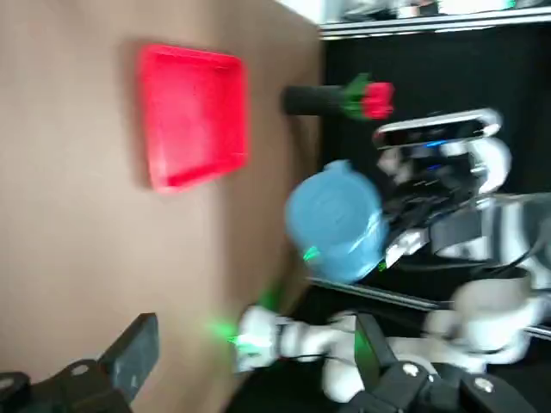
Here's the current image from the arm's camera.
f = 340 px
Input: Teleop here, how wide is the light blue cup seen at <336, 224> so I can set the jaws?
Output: 91 mm
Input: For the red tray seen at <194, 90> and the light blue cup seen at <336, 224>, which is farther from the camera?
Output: the red tray
